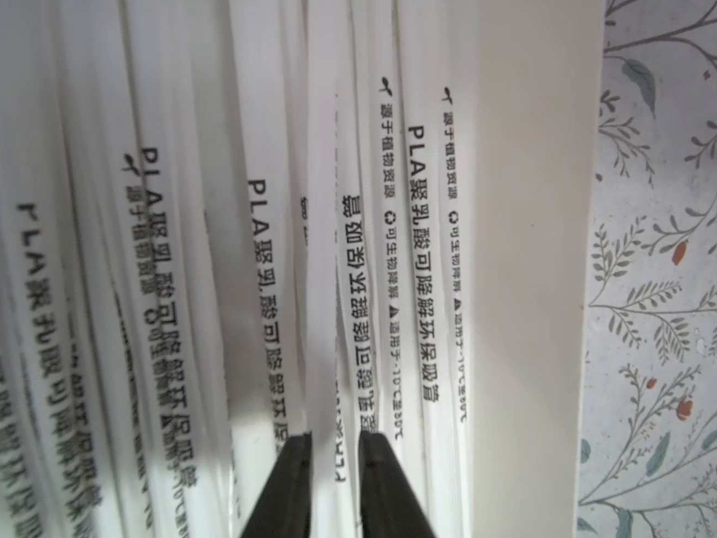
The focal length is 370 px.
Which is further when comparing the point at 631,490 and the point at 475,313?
the point at 631,490

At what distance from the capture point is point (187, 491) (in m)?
0.104

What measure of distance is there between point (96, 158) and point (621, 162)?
18.0 cm

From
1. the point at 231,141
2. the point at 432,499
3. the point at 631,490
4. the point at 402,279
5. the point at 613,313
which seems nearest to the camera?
the point at 432,499

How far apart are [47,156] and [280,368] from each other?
0.075 m

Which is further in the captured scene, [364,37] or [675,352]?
[675,352]

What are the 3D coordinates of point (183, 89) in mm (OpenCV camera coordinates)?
(-43, -42, 87)

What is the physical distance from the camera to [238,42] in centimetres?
8.9

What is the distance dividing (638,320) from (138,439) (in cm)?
19.5

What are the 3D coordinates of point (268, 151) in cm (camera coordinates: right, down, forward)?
(-2.4, -3.0, 9.6)

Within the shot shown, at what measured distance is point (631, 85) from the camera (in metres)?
0.143

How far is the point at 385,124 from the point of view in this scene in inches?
4.22

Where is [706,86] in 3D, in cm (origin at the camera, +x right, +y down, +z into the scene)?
(14.5, -7.2, 15.5)

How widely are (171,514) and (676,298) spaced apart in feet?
0.701

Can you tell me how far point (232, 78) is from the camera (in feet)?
0.298

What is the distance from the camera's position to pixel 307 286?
0.106 metres

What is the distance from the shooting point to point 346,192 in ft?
0.347

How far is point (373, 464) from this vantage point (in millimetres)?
76

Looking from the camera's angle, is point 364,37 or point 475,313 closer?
point 364,37

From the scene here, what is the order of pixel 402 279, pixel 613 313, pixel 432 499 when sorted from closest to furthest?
pixel 432 499 → pixel 402 279 → pixel 613 313

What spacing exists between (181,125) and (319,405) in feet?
0.263

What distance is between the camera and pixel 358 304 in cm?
11.3

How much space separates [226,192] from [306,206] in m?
0.021
